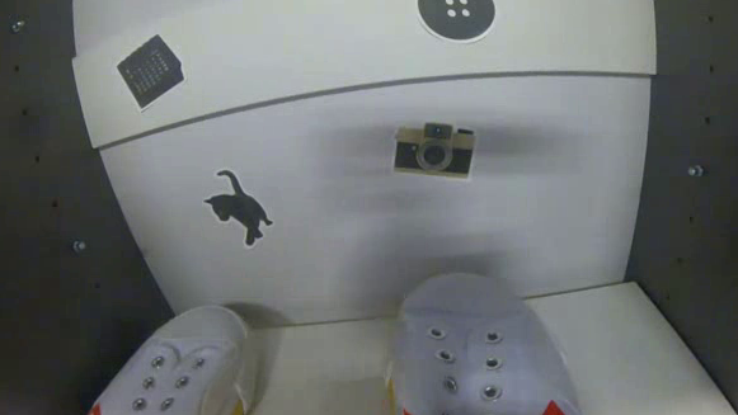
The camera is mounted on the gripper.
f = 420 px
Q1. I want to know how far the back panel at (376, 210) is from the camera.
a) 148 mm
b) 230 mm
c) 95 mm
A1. b) 230 mm

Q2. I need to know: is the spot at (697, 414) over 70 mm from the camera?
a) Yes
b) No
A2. a) Yes

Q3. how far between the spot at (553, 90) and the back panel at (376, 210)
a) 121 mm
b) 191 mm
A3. a) 121 mm

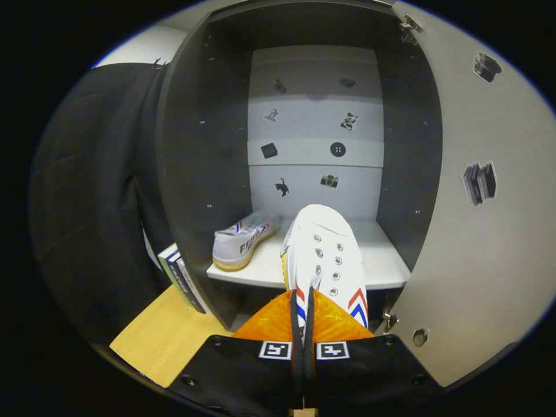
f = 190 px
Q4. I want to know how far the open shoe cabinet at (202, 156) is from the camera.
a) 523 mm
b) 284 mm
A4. b) 284 mm

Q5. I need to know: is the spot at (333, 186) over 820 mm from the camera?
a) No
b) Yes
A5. a) No

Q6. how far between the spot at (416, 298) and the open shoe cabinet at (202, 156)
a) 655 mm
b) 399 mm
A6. b) 399 mm

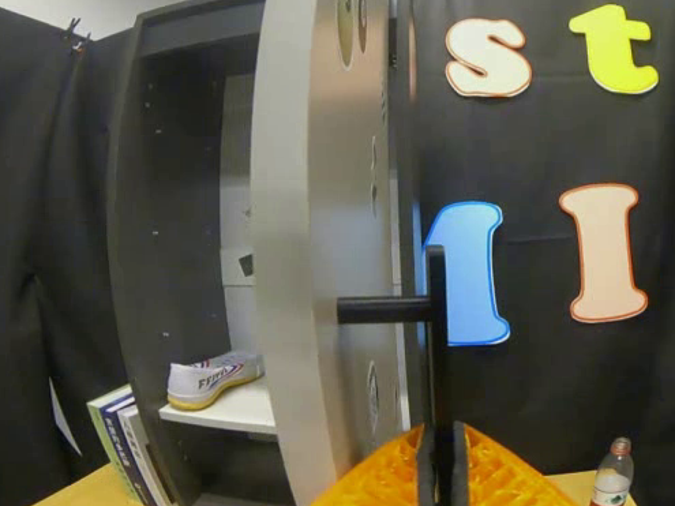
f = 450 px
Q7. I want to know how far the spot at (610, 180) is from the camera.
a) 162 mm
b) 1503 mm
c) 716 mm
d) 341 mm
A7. d) 341 mm

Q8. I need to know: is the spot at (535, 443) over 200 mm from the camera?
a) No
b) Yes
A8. b) Yes

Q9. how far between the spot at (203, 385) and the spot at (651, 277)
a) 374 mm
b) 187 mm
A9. a) 374 mm

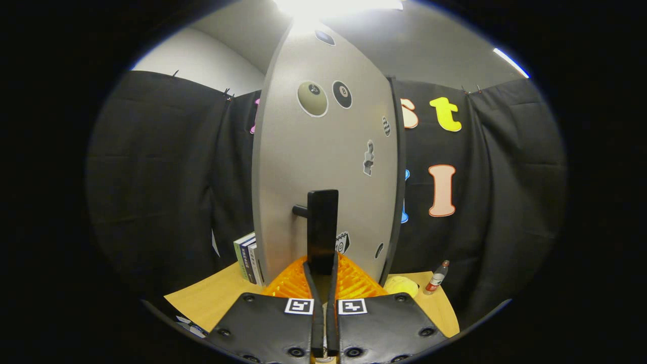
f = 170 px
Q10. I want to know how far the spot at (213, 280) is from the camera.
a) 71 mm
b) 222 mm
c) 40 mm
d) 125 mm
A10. b) 222 mm

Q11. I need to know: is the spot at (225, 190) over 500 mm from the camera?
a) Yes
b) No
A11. a) Yes

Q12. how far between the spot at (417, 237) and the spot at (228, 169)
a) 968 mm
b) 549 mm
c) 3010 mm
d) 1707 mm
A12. a) 968 mm

